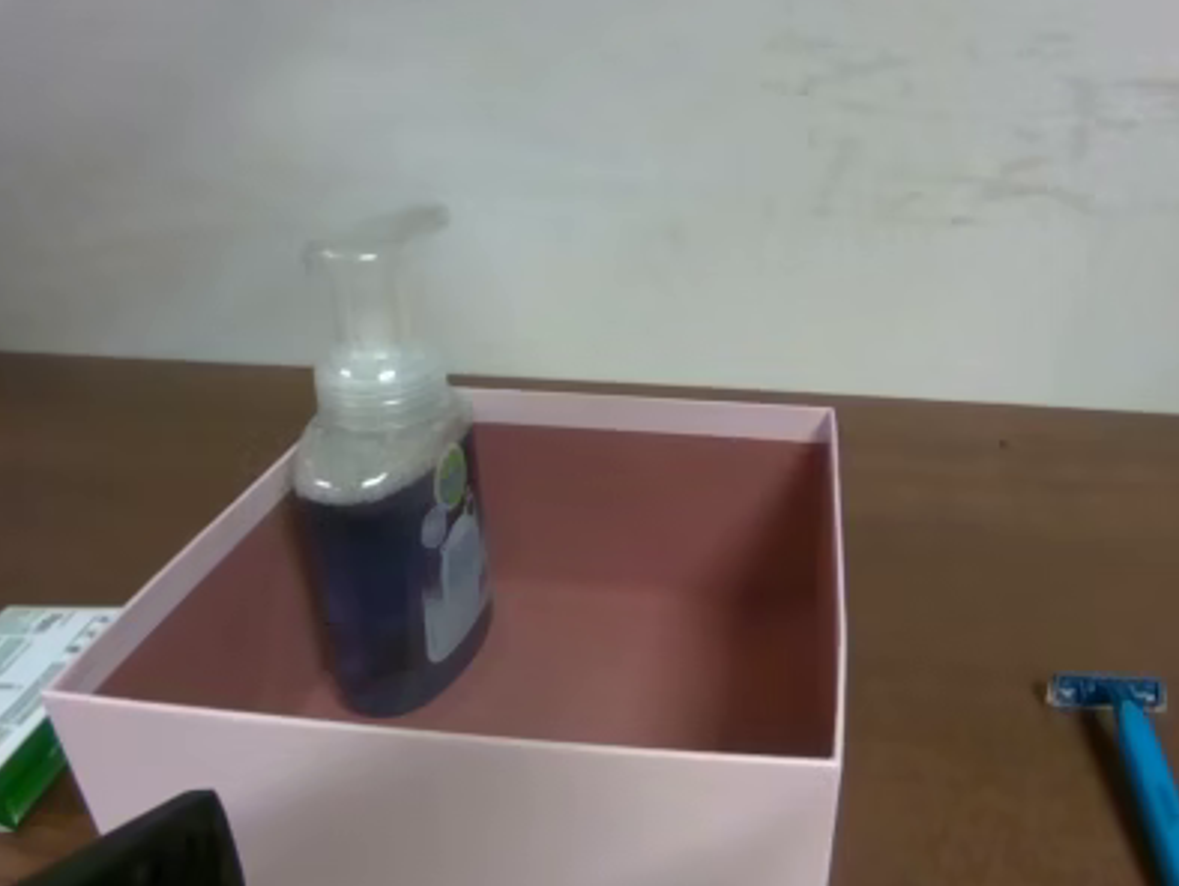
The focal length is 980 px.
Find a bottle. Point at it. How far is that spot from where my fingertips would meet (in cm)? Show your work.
Where the fingertips would meet: at (701, 844), depth ≈ 9.5 cm
Bottle: at (384, 459), depth ≈ 31.3 cm
Forward = object depth - fingertip depth = 31.3 - 9.5 = 21.8 cm
Right of the fingertips ≈ -10.3 cm
Down from the fingertips ≈ -4.4 cm
Straight-line distance = √(forward² + right² + down²) = √(21.8² + (-10.3)² + (-4.4)²) = 24.5 cm
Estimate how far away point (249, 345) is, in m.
0.66
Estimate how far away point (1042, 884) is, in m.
0.30
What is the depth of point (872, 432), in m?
0.58
